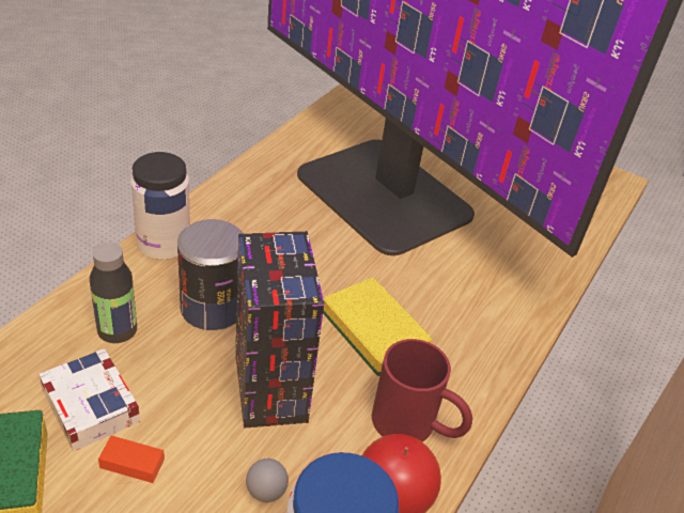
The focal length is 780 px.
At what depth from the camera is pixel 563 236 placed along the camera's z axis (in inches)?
33.78

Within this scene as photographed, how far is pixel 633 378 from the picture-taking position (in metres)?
1.80

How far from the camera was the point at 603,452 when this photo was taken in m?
1.64

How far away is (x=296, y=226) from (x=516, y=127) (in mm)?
323

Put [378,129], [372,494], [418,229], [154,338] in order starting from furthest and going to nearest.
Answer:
[378,129] > [418,229] > [154,338] > [372,494]

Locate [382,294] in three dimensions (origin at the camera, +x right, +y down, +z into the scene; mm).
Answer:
(47, 45, 920)

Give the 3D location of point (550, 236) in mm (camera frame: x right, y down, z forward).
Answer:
(231, -22, 874)

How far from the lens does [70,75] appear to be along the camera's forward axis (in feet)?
8.26

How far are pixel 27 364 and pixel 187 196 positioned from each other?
0.26 metres

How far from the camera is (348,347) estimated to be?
886mm

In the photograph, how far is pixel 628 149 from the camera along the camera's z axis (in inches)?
99.83

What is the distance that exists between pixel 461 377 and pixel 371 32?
1.468 feet

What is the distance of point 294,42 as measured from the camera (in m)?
1.14

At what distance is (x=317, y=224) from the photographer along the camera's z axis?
1.04 metres

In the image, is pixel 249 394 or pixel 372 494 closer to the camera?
pixel 372 494

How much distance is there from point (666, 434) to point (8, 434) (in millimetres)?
829

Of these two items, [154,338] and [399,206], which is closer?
[154,338]
